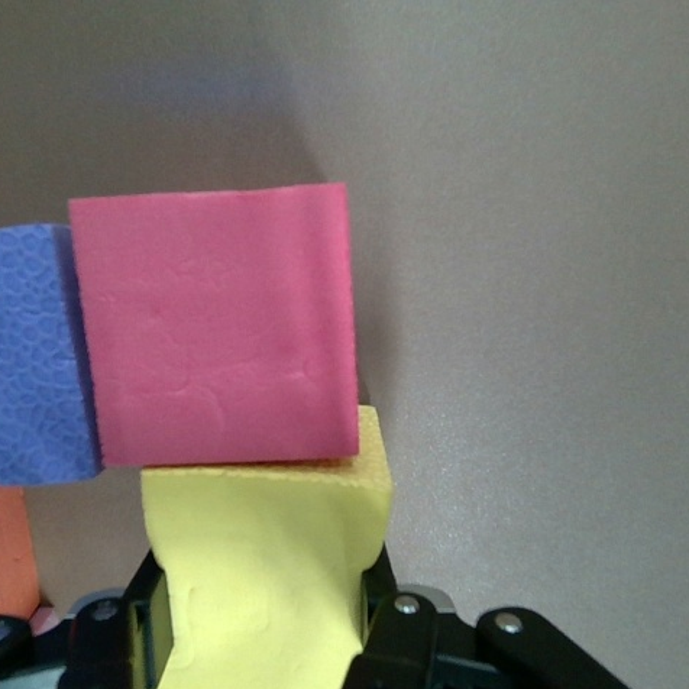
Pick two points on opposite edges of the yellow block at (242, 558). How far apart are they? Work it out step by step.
Real span ≈ 5.0 cm
Endpoints: (163, 565), (379, 548)
Apparent span = √((379 − 163)² + (565 − 548)²) = 217 px
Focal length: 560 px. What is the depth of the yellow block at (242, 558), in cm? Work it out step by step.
Distance = focal length × real span ÷ apparent span = 560 × 5.0 ÷ 217 = 12.9 cm
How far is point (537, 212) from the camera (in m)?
0.17
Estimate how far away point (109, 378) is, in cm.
12.3
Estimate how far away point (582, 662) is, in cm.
9.5
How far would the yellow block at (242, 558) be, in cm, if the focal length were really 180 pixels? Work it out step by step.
Distance = focal length × real span ÷ apparent span = 180 × 5.0 ÷ 217 = 4.1 cm
